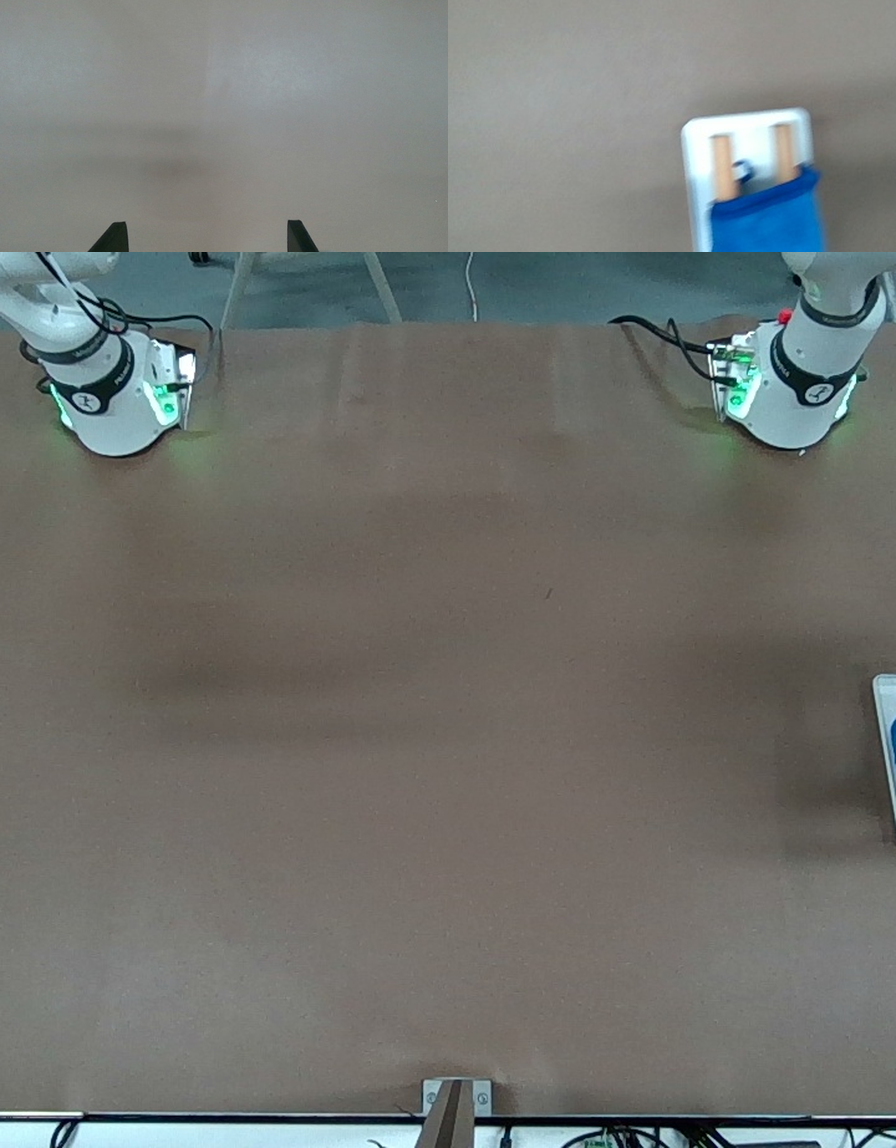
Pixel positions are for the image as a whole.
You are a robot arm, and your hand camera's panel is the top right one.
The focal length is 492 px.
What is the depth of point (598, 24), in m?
0.43
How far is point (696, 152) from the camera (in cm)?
42.8
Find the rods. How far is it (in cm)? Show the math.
Location: (724, 167)
Endpoints: (723, 136), (727, 199)
Apparent size = √((727 - 723)² + (199 - 136)²) = 63 px
Physical size ≈ 3.9 cm
Distance = focal length · physical size / apparent size = 492 · 3.9 / 63 = 30.5 cm
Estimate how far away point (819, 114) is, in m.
0.42
